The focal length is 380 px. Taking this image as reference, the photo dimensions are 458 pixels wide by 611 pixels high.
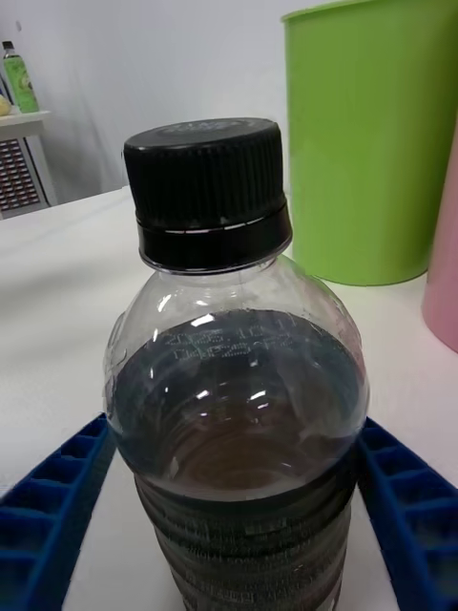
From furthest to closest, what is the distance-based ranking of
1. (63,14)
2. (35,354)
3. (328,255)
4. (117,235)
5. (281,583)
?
1. (63,14)
2. (117,235)
3. (328,255)
4. (35,354)
5. (281,583)

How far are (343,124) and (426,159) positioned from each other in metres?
0.07

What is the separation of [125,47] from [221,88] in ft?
1.36

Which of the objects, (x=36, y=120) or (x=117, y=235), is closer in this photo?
(x=117, y=235)

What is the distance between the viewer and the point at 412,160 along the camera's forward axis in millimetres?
295

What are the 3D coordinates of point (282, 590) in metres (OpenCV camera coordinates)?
(0.016, 0.080, 0.105)

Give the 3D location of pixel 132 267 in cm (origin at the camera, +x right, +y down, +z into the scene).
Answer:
(-11.1, -4.9, 45.0)

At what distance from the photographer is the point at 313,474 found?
8.8cm

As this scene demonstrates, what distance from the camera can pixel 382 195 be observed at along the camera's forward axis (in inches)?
12.29

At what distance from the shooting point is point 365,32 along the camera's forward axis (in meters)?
0.25

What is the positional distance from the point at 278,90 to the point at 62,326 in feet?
1.49

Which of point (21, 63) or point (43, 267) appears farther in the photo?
point (21, 63)

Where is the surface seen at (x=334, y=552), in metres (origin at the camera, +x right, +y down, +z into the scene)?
(0.034, 0.075, 0.115)

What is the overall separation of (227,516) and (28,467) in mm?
194

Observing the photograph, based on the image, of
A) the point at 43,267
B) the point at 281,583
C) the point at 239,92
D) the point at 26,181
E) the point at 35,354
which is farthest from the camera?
the point at 26,181

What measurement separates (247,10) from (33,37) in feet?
4.71

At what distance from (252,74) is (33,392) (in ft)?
1.82

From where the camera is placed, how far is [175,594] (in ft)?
0.54

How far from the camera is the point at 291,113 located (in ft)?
1.09

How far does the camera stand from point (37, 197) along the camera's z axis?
273.2cm

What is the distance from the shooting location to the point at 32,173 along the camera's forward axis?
2.64 metres

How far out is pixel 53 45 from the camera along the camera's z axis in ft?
4.38

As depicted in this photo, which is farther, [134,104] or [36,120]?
[36,120]
